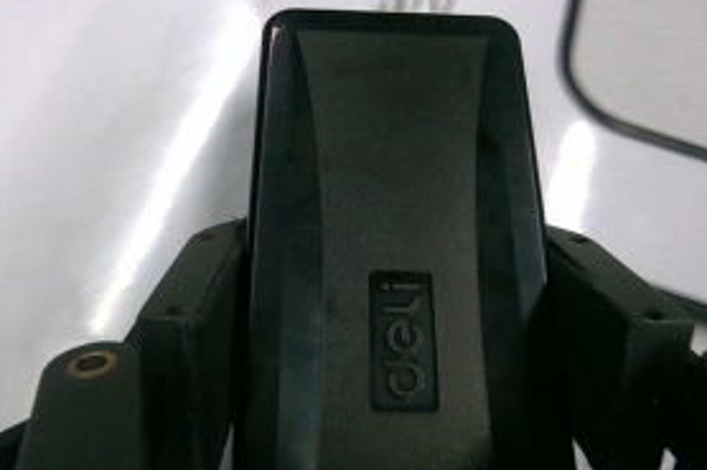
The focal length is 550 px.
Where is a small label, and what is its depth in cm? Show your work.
Location: (400, 288)
Opposite edges: (403, 273), (403, 410)
Size in pixels = 410 − 273 = 137 px
Physical size ≈ 1.9 cm
Depth = focal length × physical size ÷ size in pixels = 550 × 1.9 ÷ 137 = 7.6 cm
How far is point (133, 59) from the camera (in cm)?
13.6
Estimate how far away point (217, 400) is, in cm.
7.1
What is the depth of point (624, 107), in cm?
14.0
